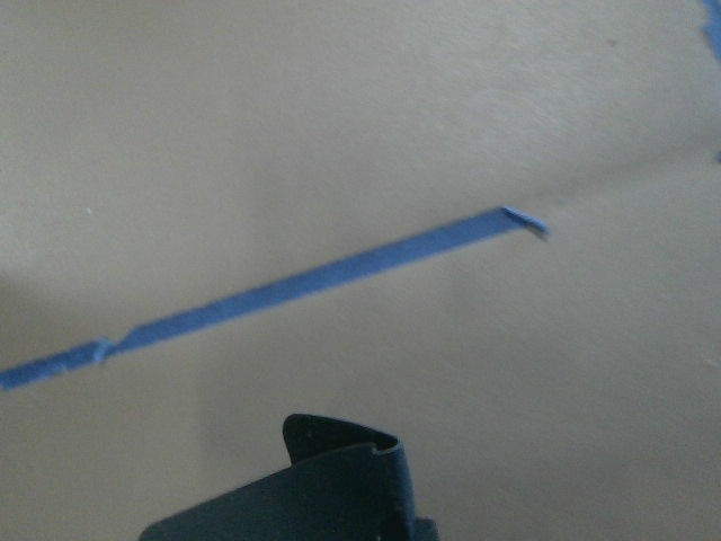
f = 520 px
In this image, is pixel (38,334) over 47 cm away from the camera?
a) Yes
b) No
b
